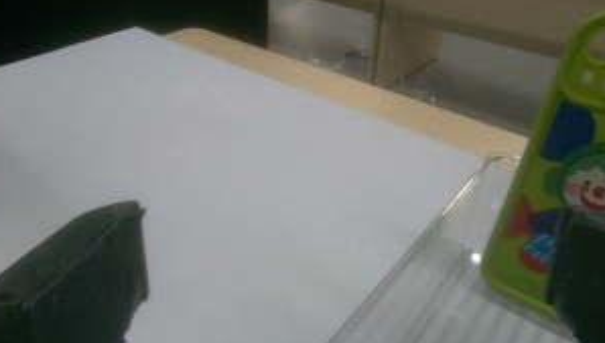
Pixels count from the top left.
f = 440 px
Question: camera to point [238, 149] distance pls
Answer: The distance from the camera to point [238, 149] is 386 mm.

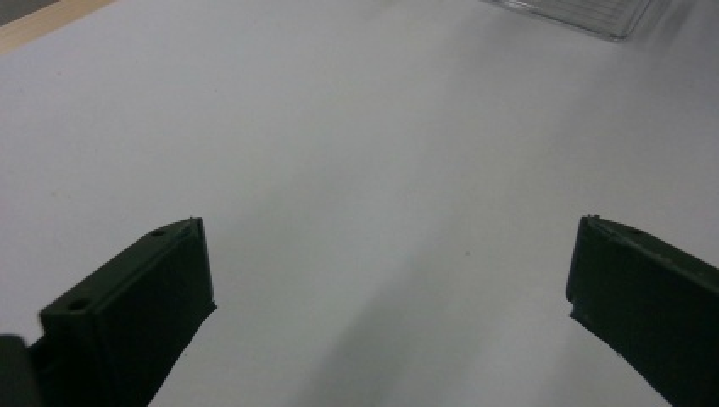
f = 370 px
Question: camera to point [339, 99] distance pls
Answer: The distance from the camera to point [339, 99] is 242 mm.

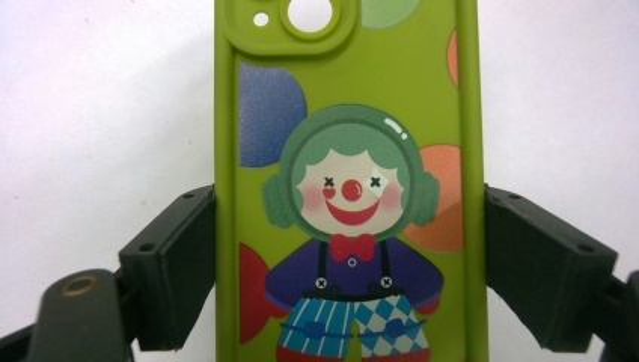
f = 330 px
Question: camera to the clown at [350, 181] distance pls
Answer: The distance from the camera to the clown at [350, 181] is 83 mm.

